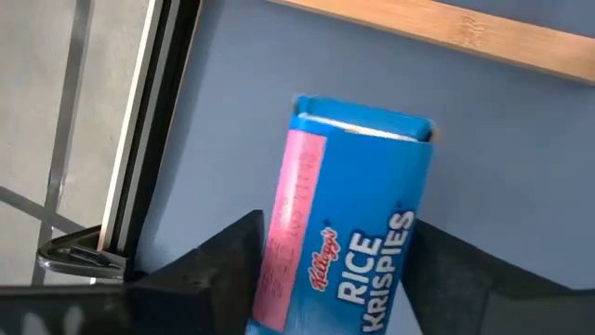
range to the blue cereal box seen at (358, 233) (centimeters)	7.6
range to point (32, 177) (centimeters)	124.7
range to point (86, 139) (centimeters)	115.5
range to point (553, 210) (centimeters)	18.0
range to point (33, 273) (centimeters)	131.2
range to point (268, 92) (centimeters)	21.4
